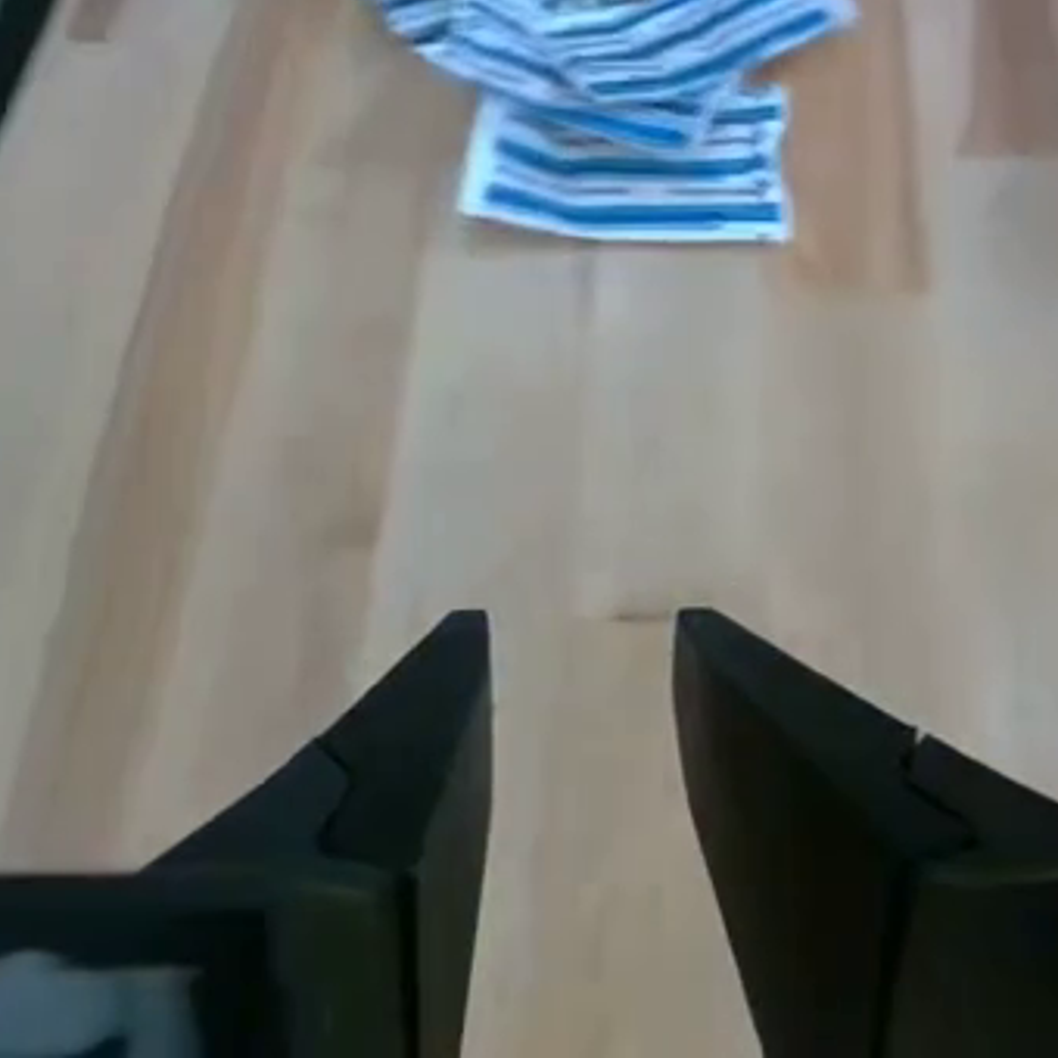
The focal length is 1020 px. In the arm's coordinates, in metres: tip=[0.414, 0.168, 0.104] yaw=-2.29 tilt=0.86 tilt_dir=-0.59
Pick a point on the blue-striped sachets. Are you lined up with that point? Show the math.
Blue-striped sachets: at (614, 70)
Spot straight below the gripper: (639, 841)
Gap right in the image ≈ 0.005 m (measured parallel to the ground, though from here the point appears left of the landing spot)
Gap up in the image ≈ 0.210 m
Image right, in the arm's axes = (cos(yaw), sin(yaw)) = (cos(-2.29), sin(-2.29)) = (-0.659, -0.752)
Image up, in the arm's axes = (-sin(yaw), cos(yaw)) = (0.752, -0.659)
Move = gap right · image right + gap up · image up = 0.005 · (-0.659, -0.752) + 0.210 · (0.752, -0.659) = (0.155, -0.142) m
New position = tip + move = (0.414, 0.168) + (0.155, -0.142) = (0.569, 0.026) m
Distance to move = √(0.155² + (-0.142)²) = 0.210 m
Lined up (within 0.02 m)? 0.210 ≥ 0.02, so no
